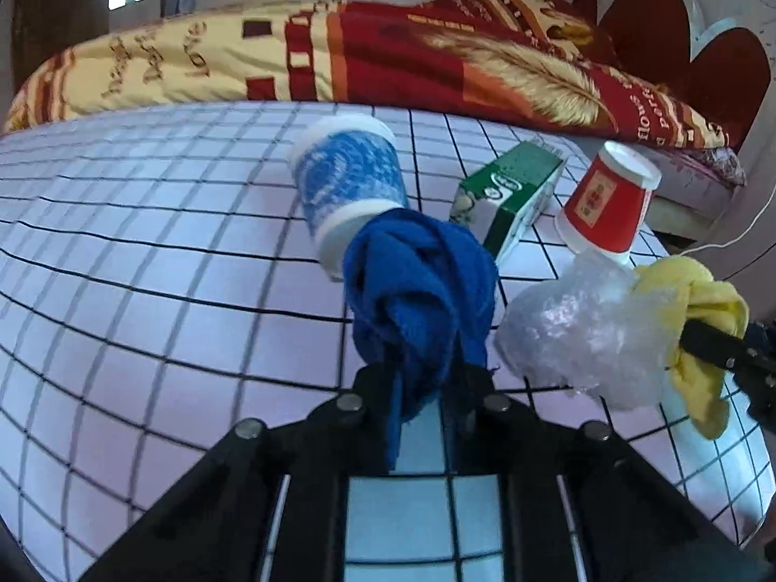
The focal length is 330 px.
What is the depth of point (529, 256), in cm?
22.6
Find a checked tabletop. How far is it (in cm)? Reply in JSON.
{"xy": [162, 266], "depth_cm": 15.8}
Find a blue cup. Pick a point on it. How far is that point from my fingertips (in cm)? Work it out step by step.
Where the fingertips would meet: pixel (421, 341), depth ~ 13.1 cm
Blue cup: pixel (345, 179), depth ~ 15.9 cm
Ahead = object depth - fingertip depth = 15.9 - 13.1 = 2.8 cm
Right of the fingertips ~ -3.8 cm
Down from the fingertips ~ -7.3 cm
Distance = sqrt(ahead**2 + right**2 + down**2) = sqrt(2.8**2 + (-3.8)**2 + (-7.3)**2) = 8.7 cm
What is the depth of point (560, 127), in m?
0.453
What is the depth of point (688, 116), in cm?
52.2
